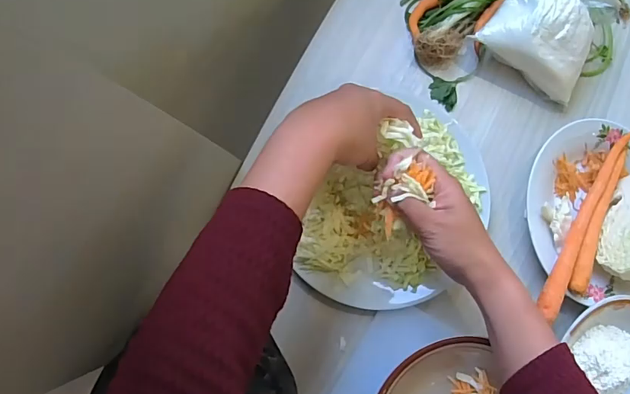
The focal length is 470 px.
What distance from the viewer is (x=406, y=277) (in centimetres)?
46.7

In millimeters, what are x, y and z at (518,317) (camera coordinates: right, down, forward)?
(164, 88, 340)

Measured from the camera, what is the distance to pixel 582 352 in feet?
1.420

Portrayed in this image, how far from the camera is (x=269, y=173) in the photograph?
1.015ft

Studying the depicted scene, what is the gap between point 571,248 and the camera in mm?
430

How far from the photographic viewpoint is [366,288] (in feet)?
1.561

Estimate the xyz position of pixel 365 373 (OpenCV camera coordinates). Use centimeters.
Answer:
(5.7, 18.9, 48.0)

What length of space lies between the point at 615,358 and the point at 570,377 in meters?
0.179

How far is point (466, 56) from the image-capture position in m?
0.506

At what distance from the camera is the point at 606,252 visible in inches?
16.82

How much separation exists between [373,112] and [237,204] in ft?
0.455

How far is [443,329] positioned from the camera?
0.473m

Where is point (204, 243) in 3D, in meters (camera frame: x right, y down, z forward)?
(-0.069, 0.028, 0.289)

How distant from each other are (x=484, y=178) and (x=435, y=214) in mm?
135

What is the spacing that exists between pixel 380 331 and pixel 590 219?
263mm

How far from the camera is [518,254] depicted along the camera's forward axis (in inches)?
18.80

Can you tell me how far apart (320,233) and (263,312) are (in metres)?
0.184
